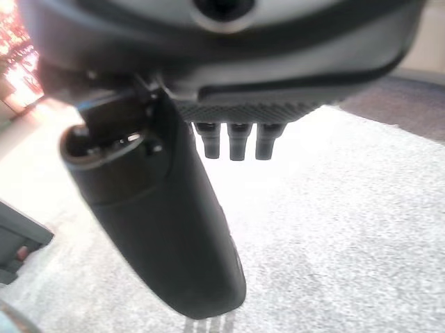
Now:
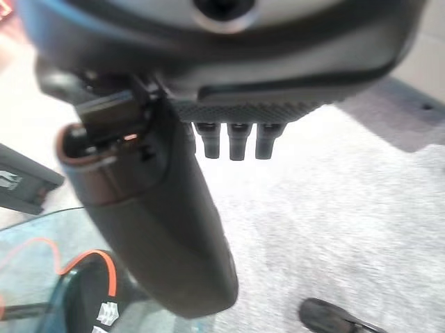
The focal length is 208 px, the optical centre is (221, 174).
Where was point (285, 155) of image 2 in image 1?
[359, 199]
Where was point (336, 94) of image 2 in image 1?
on the gripper
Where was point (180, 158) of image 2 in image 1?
on the gripper
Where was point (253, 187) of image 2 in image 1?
[315, 251]
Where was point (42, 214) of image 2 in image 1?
[14, 283]
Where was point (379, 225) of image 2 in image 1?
out of view
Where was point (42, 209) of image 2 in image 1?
[16, 277]
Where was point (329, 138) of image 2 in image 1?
[426, 171]
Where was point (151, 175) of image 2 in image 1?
on the gripper
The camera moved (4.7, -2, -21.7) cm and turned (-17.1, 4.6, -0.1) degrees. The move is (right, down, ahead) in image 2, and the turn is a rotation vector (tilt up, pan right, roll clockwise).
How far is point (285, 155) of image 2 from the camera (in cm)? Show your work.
Same point in image 1: (359, 199)
Lens distortion: small
Corrected for the turn = (359, 199) rotated by (17.1, -4.6, 0.1) degrees = (337, 137)
Disparity in x = 337 - 285 = 52 px
Pixels from centre = 337 - 221 = 116 px
Depth = (focal length * move right - pixels from centre * move ahead) / disparity = (208 * 4.7 - 116 * (-21.7)) / 52 = (977.6 - (-2517.2)) / 52 = 3494.8 / 52 = 67.2 cm
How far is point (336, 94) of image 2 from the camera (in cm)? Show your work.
Same point in image 1: it moves with the camera, so can't triangulate
Depth ~ 6.2 cm
